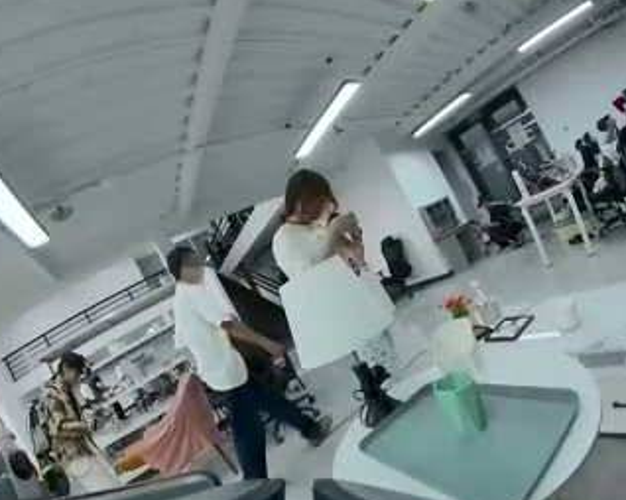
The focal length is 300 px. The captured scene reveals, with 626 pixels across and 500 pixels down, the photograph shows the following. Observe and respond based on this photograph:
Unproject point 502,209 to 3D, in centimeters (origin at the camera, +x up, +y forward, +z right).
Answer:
(78.0, 454.0, 305.0)

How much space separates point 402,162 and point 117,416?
584.3cm

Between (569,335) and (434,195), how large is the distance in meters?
4.866

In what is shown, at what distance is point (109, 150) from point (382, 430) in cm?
298.3

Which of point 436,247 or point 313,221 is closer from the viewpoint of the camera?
point 313,221

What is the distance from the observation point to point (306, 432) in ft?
6.045

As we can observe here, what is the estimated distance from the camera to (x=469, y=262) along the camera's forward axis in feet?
16.175

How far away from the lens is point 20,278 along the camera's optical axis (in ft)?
8.586

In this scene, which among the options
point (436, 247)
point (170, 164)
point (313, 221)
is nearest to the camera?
point (313, 221)

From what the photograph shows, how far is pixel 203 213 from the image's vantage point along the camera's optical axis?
14.202 ft

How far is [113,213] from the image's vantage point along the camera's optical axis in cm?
315.7

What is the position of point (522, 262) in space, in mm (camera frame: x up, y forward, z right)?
(-34, 3499, 2712)

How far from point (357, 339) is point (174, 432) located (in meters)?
2.011

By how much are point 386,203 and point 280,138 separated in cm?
235.6

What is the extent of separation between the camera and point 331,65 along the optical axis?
3132mm

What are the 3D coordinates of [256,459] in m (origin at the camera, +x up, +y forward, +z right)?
(-1.308, 1.531, -0.352)

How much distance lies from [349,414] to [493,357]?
5.805 ft

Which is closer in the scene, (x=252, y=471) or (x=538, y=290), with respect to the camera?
(x=252, y=471)

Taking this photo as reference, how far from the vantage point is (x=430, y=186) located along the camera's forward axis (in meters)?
5.422

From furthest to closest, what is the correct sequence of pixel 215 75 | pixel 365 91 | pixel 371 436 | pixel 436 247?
pixel 436 247 → pixel 365 91 → pixel 215 75 → pixel 371 436

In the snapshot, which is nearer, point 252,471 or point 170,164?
point 252,471

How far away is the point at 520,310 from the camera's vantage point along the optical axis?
1.261 meters

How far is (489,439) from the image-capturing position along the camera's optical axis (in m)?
0.349
